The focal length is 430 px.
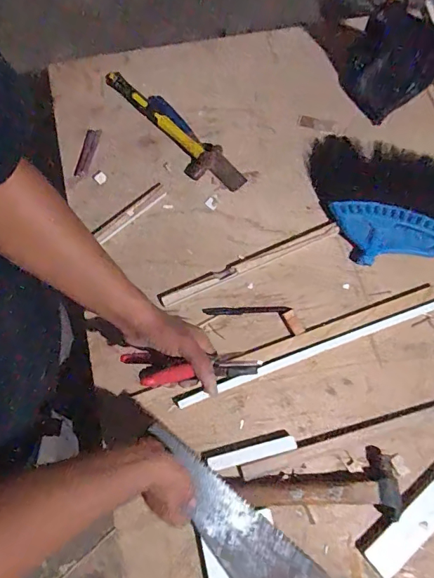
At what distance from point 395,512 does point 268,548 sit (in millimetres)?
202

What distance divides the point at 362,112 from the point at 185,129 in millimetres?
354

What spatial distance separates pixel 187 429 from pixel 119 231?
0.36 m

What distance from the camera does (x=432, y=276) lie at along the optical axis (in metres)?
0.78

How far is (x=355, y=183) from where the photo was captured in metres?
0.82

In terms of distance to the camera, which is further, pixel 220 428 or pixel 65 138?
pixel 65 138

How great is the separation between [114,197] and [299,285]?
1.229 feet

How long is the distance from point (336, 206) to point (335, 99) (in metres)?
0.24

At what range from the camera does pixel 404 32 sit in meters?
0.79

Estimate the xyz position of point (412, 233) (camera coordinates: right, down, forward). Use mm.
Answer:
(348, -99, 792)

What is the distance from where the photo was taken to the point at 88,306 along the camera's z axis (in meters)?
0.51

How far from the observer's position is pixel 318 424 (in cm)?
70.3

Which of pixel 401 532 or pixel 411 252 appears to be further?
pixel 411 252

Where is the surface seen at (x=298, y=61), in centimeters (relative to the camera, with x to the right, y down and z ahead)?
(16.2, -45.8, 86.6)

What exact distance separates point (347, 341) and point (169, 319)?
35.4 centimetres

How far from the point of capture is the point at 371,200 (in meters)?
0.80

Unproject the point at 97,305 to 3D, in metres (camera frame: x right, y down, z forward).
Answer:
(-0.145, 0.020, 0.504)

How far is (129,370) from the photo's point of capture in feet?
2.31

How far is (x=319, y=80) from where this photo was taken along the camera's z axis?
2.821 feet

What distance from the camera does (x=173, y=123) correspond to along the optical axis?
81.2 cm

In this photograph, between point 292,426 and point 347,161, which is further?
point 347,161
